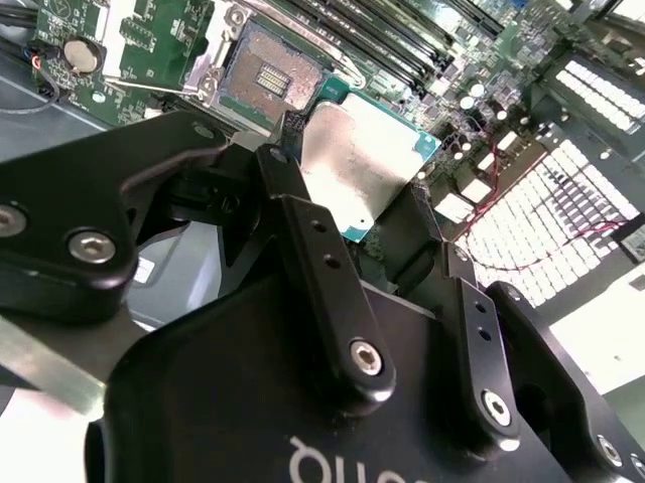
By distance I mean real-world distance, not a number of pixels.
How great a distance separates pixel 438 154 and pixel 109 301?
26.3cm

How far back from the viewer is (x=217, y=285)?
0.248m

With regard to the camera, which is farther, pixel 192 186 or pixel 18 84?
pixel 18 84

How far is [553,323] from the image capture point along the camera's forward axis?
17.6 centimetres

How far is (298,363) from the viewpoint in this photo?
0.070 m

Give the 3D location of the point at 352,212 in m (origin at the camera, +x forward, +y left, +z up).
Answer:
(0.161, -0.013, 0.011)

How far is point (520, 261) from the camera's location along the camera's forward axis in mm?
224

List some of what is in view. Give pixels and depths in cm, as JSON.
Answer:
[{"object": "cpu", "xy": [357, 166], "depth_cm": 14.9}, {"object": "socket", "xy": [267, 75], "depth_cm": 25.7}]

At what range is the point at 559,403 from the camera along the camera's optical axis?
0.320ft

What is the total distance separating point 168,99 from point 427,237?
0.705ft

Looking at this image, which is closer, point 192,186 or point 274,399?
point 274,399

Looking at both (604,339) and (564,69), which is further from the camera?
(604,339)

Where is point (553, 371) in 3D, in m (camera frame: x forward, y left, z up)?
(0.102, -0.060, -0.034)

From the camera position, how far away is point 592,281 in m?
0.170

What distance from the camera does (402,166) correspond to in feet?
0.486

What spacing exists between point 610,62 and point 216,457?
0.242 m

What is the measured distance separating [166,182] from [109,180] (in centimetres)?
2.1

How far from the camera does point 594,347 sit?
1.460 ft
